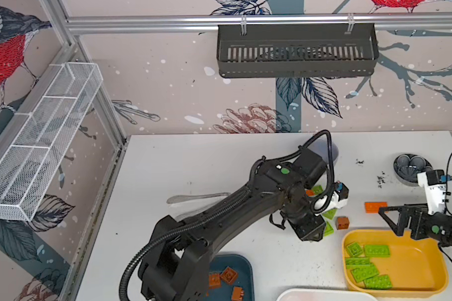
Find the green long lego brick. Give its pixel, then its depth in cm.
(383, 280), 89.8 cm
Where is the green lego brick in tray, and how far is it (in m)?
(362, 272), 0.908 m
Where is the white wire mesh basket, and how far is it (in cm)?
(50, 128), 83.8 cm
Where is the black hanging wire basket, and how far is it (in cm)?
(256, 51), 110.4 cm
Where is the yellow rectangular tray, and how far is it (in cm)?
(415, 267), 93.2 cm
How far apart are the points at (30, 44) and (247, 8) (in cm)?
54.0
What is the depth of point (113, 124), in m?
1.229
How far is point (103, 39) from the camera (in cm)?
102.6
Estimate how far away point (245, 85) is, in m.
1.154
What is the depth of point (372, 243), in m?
0.968
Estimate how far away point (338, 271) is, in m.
0.933
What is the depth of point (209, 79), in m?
1.126
